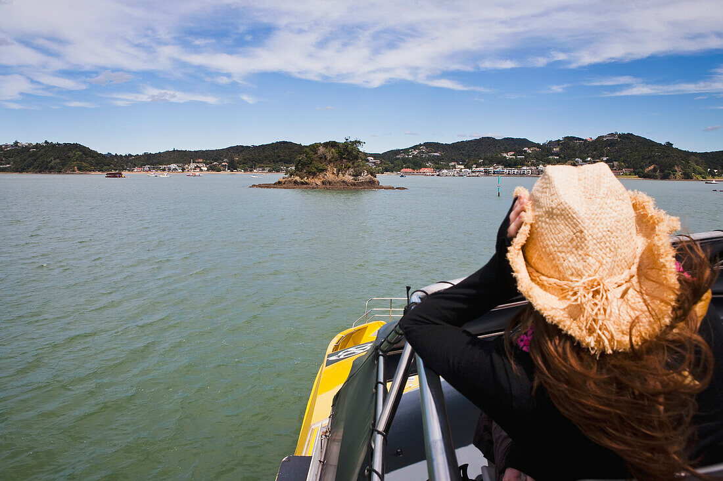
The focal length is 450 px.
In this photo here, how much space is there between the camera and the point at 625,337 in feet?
3.42

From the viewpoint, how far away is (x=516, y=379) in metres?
1.17

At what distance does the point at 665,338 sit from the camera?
1.07 metres

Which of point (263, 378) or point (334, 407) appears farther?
point (263, 378)

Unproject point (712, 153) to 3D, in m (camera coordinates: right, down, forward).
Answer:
(46.63, -11.52, 60.16)

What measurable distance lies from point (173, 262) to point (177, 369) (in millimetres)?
9494

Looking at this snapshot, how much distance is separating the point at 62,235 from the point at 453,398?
26490 millimetres

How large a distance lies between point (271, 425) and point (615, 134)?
1001 inches

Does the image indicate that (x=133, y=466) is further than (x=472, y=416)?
Yes

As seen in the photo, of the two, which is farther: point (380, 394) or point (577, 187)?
point (380, 394)

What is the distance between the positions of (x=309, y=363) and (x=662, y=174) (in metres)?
42.3

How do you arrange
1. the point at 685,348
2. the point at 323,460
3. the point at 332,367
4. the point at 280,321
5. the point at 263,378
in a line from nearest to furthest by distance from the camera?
the point at 685,348 → the point at 323,460 → the point at 332,367 → the point at 263,378 → the point at 280,321

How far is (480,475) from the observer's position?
6.48 ft

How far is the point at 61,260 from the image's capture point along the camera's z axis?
56.6 ft

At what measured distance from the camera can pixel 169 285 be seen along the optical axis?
1374 centimetres

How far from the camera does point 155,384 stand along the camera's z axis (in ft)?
25.6

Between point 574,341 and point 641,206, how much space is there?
45 cm

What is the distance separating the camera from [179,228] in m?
27.4

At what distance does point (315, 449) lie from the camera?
104 inches

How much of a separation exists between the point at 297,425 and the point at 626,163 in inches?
888

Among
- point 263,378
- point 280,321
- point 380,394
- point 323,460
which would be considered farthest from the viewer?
point 280,321

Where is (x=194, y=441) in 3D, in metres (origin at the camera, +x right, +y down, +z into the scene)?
(-2.30, 2.78, 6.25)

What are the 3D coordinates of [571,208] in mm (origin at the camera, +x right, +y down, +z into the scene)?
(511, -78, 1103)
